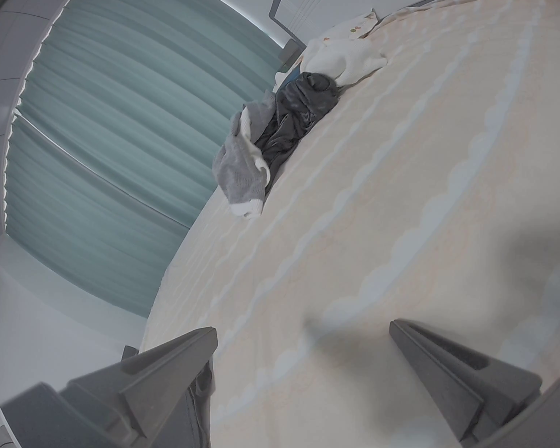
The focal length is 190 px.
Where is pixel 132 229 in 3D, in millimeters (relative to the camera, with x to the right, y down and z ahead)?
(-1421, 29, 1569)

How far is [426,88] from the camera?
0.134 metres

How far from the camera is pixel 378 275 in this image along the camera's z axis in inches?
3.78

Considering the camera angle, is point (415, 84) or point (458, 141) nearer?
point (458, 141)

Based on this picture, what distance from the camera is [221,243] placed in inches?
15.41

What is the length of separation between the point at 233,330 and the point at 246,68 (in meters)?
1.657

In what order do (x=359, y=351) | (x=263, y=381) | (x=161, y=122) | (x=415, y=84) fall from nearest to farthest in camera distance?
(x=359, y=351)
(x=263, y=381)
(x=415, y=84)
(x=161, y=122)

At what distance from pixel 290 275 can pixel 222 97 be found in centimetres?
156.9

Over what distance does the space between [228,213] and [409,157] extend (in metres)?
0.434

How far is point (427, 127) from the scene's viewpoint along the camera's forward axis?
0.378 ft

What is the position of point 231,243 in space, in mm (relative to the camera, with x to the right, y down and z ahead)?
(-87, 34, 334)

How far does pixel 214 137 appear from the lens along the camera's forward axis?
140.5cm

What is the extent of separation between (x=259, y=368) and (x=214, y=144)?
5.211 feet

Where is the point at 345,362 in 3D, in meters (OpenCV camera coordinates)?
(0.034, 0.073, 0.082)

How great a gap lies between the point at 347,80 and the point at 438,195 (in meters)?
0.310

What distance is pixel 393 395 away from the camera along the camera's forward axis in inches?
2.12

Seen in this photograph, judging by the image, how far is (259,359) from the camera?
0.434 feet

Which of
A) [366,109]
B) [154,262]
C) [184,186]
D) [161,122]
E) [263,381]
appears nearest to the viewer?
[263,381]

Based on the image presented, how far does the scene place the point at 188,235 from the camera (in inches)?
45.39

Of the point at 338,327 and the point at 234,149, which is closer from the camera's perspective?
the point at 338,327

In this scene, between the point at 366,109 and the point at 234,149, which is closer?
the point at 366,109

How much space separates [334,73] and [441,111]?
0.253m

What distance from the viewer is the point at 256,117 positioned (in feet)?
1.063
